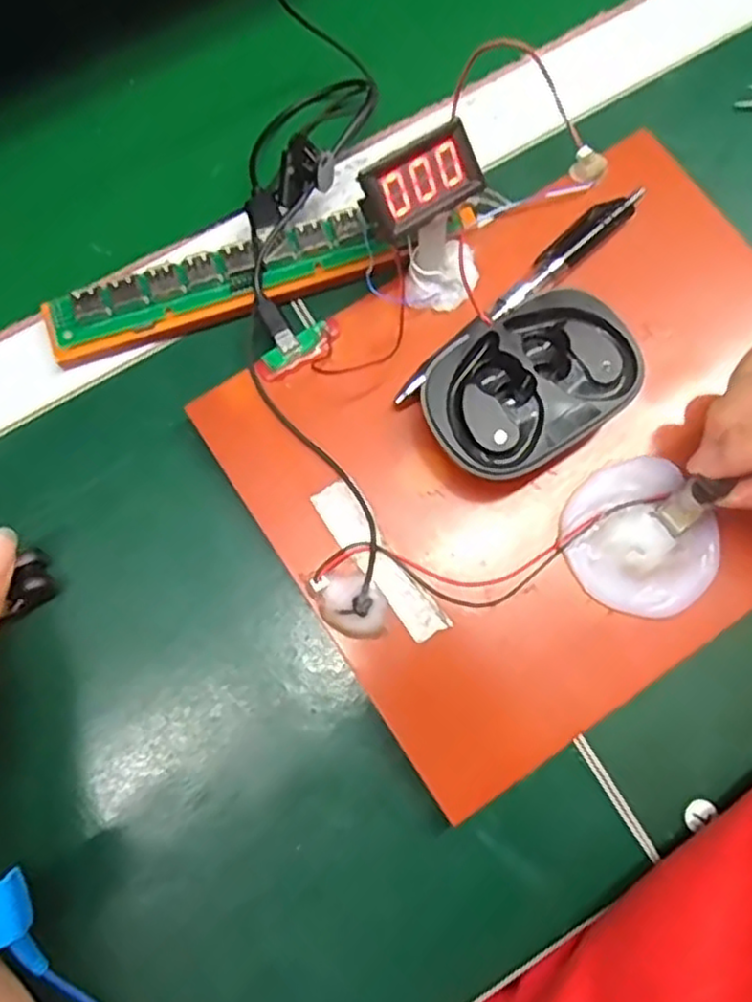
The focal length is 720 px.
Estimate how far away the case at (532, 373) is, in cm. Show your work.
Opposite edges: (436, 441), (624, 325)
Physical size ≈ 9.1 cm
Size in the image = √((624 - 436)² + (441 - 325)²) = 221 px
Depth = focal length · physical size / size in the image = 720 · 9.1 / 221 = 29.6 cm
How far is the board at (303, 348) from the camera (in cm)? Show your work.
Opposite edges: (266, 369), (327, 332)
Physical size ≈ 3.1 cm
Size in the image = √((327 - 266)² + (369 - 332)²) = 71 px
Depth = focal length · physical size / size in the image = 720 · 3.1 / 71 = 31.4 cm
